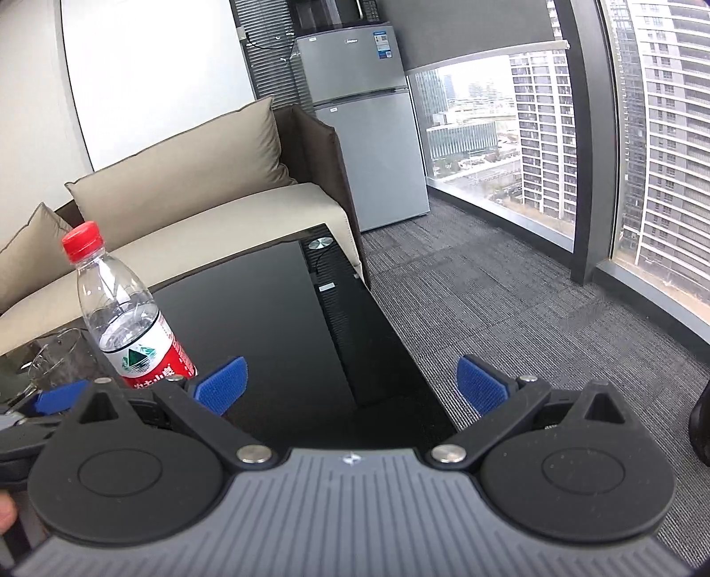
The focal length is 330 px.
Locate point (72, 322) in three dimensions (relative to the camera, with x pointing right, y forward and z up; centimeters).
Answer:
(-61.1, 52.5, -9.2)

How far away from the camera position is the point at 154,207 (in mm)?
1131

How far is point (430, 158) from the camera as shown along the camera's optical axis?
5.453 ft

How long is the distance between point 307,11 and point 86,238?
1643 mm

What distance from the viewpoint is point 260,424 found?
234 millimetres

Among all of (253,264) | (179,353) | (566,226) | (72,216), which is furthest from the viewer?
(72,216)

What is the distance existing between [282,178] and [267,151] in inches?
5.08

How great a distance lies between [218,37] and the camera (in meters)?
1.147

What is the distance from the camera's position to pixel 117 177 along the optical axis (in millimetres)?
1040

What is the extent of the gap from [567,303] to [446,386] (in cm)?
48.8

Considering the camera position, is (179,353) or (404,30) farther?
(404,30)

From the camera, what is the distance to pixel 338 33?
1183mm

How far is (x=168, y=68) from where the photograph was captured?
3.763ft

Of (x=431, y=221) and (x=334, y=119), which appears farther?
(x=431, y=221)

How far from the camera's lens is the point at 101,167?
4.100 ft

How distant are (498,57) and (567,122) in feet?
1.102

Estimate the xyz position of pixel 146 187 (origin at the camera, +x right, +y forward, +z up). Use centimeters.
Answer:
(-81.2, 108.6, 37.2)
